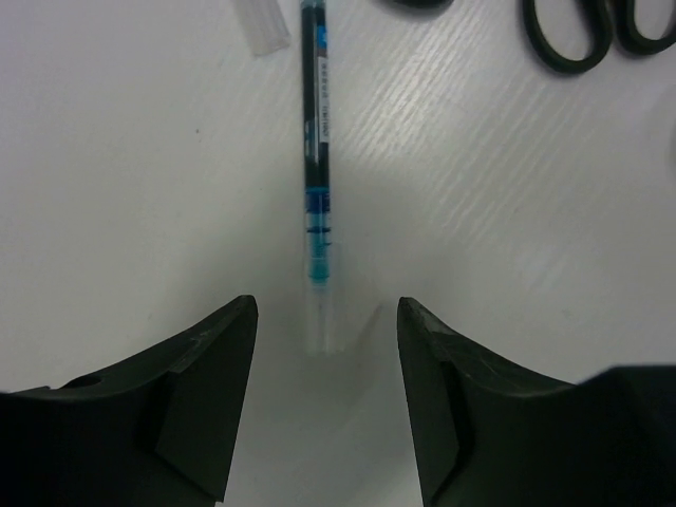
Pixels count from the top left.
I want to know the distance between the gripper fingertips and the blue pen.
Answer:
The blue pen is 3.3 cm away.
